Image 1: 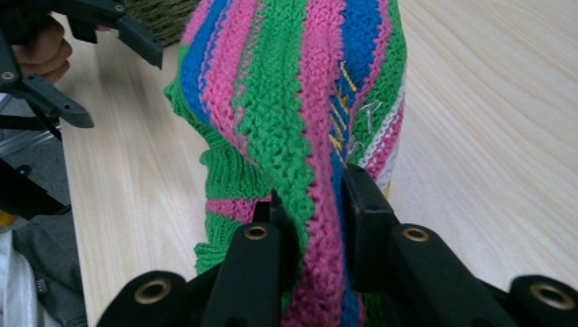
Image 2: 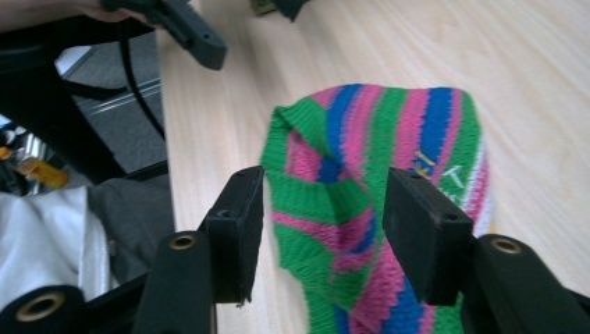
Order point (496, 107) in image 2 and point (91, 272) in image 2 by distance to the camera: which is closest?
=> Point (496, 107) in image 2.
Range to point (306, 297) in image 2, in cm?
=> About 16.7 cm.
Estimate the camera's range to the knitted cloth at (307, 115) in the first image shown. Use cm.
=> About 8.4 cm.
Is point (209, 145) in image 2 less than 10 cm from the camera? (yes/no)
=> No.
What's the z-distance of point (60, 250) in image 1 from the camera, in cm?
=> About 33.6 cm.
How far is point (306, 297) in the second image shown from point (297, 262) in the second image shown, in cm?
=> About 1.9 cm.
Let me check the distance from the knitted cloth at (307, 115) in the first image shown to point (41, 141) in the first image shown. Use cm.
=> About 148.7 cm.
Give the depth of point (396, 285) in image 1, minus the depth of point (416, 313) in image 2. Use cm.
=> -7.6 cm.
